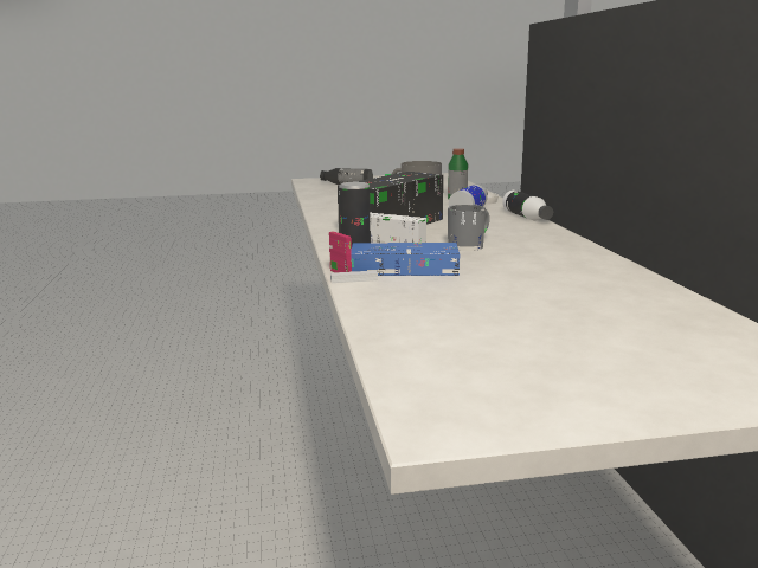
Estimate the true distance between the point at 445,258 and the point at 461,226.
Approx. 16.3 centimetres
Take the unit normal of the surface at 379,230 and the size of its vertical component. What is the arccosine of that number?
Approx. 90 deg
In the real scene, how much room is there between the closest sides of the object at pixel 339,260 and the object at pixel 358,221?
Approx. 5.6 centimetres
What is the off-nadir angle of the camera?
Approx. 72 deg
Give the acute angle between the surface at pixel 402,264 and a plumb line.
Approx. 0 deg
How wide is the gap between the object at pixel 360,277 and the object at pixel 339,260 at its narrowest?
Approx. 0.8 centimetres
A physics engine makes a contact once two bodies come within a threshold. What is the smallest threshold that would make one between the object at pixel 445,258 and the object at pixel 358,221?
Approx. 0.8 centimetres
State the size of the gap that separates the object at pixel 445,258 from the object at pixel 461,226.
Approx. 8.5 centimetres
